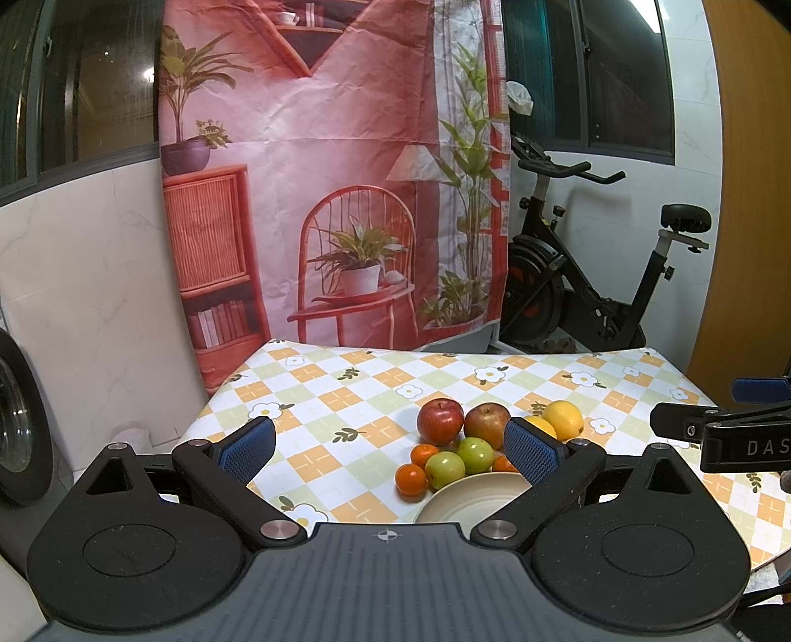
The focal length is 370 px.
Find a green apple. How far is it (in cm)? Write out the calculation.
Location: (476, 453)
Edges: (462, 461), (491, 446)
Apparent span = sqrt((491 - 462)^2 + (461 - 446)^2) = 33 px
Physical span ≈ 3.9 cm
Depth = focal length * physical span / apparent span = 370 * 3.9 / 33 = 43.7 cm
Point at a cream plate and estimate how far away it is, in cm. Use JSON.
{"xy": [468, 500], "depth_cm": 38.5}
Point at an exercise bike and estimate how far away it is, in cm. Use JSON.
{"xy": [539, 304], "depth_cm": 152.9}
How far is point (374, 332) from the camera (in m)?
1.230
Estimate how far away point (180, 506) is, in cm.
6.1
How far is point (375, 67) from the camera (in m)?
0.899
